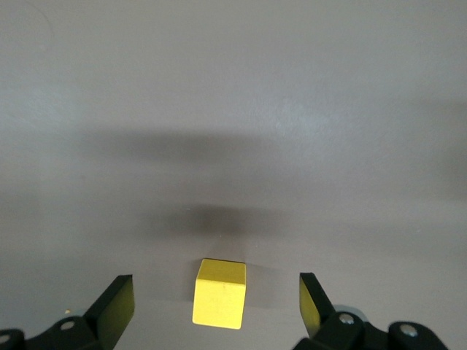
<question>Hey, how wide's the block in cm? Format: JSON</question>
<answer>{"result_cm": 5.0}</answer>
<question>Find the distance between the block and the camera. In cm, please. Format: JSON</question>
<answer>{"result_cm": 27.7}</answer>
